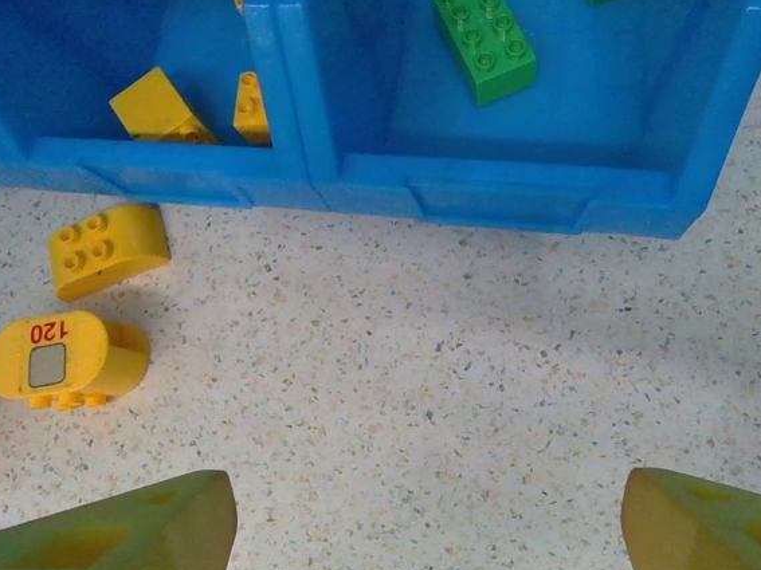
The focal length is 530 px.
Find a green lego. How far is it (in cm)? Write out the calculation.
Location: (495, 55)
Edges: (454, 50), (514, 21)
Apparent size = sqrt((514 - 454)^2 + (50 - 21)^2) = 67 px
Real size ≈ 3.2 cm
Depth = focal length * real size / apparent size = 530 * 3.2 / 67 = 25.3 cm
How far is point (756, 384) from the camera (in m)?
0.223
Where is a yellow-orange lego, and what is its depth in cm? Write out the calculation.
Location: (73, 357)
Edges: (68, 313), (68, 408)
Apparent size = 408 - 313 = 95 px
Real size ≈ 4.5 cm
Depth = focal length * real size / apparent size = 530 * 4.5 / 95 = 25.1 cm
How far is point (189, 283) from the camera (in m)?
0.275
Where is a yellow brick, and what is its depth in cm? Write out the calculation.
Location: (120, 242)
Edges: (52, 270), (163, 225)
Apparent size = sqrt((163 - 52)^2 + (270 - 225)^2) = 120 px
Real size ≈ 5.9 cm
Depth = focal length * real size / apparent size = 530 * 5.9 / 120 = 26.1 cm
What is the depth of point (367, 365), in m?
0.251
